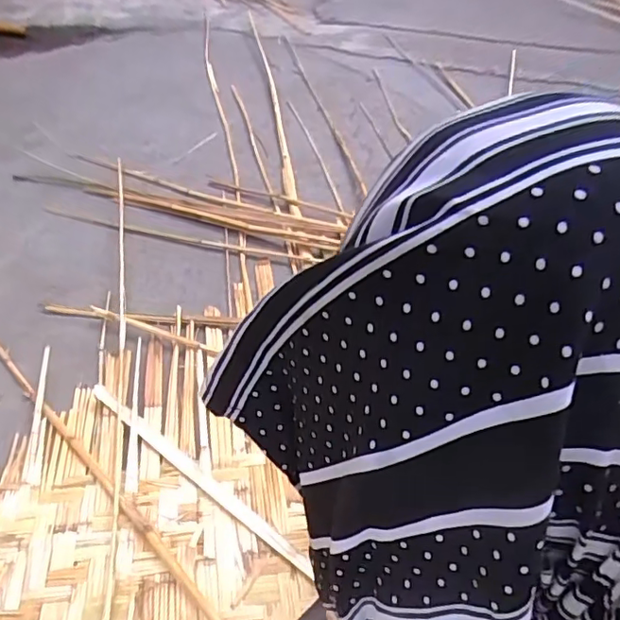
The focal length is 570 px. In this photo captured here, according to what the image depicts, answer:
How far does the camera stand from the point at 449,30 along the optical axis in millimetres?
1548

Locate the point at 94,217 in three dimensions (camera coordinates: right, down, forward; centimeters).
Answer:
(-35.6, -15.0, 93.8)

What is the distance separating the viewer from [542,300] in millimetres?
153

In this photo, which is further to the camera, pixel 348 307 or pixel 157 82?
pixel 157 82

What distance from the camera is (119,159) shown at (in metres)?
1.037

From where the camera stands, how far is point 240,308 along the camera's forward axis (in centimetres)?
78.8

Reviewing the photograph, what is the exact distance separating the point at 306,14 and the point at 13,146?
1066 millimetres

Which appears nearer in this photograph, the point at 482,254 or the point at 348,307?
the point at 482,254

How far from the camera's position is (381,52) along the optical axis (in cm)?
151.5

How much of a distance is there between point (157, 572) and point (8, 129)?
2.918 feet

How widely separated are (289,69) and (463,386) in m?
1.388

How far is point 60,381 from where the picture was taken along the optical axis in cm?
68.4

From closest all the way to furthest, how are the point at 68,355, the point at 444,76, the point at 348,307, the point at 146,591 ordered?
1. the point at 348,307
2. the point at 146,591
3. the point at 68,355
4. the point at 444,76

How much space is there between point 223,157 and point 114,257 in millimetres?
336

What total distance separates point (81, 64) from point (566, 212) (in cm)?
132.4

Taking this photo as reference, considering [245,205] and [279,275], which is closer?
[279,275]

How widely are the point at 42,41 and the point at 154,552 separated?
4.846 feet

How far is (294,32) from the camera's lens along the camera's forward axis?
1.617 metres

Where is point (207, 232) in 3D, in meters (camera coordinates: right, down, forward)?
(-0.163, -0.119, 0.902)

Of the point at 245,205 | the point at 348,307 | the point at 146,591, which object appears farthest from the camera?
the point at 245,205

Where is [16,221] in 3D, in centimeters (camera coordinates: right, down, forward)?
(-48.1, -14.3, 92.2)

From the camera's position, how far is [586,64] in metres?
1.337

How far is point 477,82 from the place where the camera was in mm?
1380
